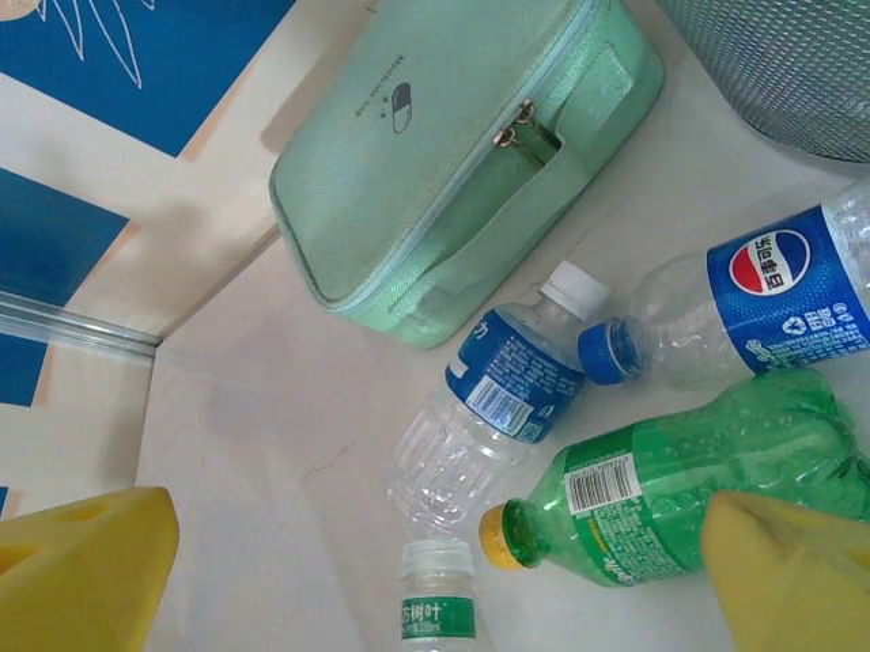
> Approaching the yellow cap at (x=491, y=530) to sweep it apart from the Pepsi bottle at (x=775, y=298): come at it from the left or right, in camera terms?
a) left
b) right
b)
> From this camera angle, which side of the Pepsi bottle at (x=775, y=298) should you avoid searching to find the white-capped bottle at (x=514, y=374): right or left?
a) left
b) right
b)
